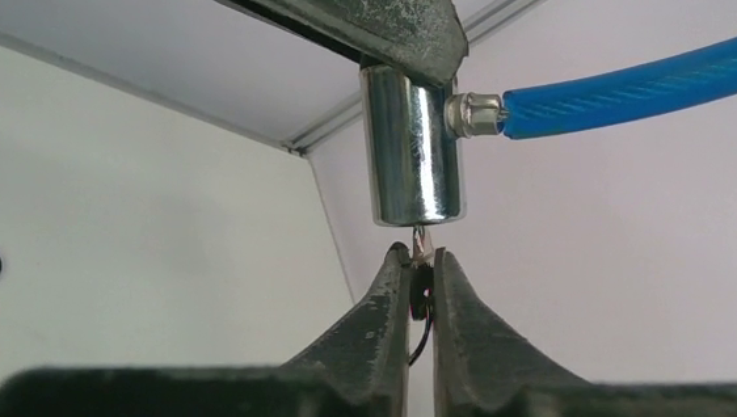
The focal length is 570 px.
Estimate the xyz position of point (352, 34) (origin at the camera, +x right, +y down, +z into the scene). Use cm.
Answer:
(-0.3, -4.0, 12.9)

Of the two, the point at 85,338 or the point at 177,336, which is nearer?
the point at 85,338

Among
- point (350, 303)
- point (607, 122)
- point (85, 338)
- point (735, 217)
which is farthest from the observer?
point (350, 303)

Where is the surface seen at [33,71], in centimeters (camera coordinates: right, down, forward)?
(-34.3, -14.2, 61.4)

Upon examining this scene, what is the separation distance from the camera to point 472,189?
2.769 feet

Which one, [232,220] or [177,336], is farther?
[232,220]

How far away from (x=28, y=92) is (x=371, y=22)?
1.905ft

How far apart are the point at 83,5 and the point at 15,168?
0.22 meters

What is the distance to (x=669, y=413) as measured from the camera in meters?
0.03

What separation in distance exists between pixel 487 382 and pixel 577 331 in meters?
0.73

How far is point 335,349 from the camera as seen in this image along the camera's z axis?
8.5 cm

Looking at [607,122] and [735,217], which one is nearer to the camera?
[607,122]

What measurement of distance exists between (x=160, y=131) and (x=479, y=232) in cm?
45.1

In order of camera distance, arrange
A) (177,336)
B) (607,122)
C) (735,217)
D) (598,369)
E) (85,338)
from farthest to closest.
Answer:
(598,369) → (735,217) → (177,336) → (85,338) → (607,122)

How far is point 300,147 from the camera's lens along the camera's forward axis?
40.15 inches

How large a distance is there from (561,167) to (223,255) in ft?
1.53

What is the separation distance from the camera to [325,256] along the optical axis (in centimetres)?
89.9

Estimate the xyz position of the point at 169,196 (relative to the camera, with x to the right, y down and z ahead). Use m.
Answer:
(-0.230, -0.015, 0.688)

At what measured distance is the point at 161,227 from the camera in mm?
654

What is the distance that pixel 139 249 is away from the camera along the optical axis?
0.62m

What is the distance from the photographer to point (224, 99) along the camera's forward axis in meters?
0.87

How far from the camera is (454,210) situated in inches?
5.50

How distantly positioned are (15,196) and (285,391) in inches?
23.08
